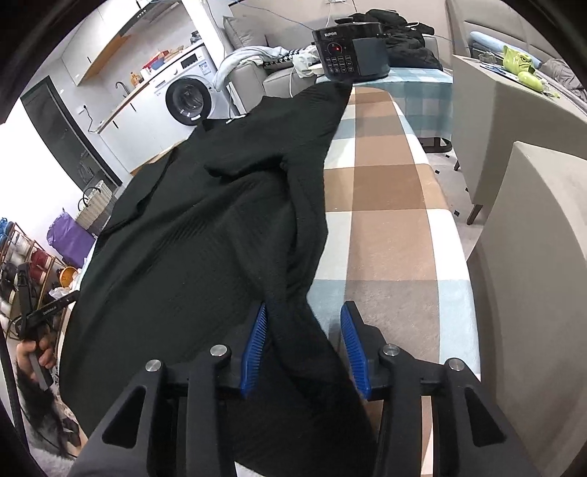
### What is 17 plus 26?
It's 43.

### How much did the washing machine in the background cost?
I can't tell its price from the photo.

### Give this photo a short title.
Gripper Over Dark Garment

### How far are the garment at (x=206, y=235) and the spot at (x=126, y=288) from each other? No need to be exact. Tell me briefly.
The distance is about 14 centimeters.

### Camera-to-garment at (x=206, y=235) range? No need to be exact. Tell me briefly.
Approximately 22 centimeters.

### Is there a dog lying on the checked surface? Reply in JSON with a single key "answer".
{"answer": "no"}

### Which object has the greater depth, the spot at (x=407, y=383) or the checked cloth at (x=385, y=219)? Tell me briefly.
The checked cloth at (x=385, y=219) is more distant.

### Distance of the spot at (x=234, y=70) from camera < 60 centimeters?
No

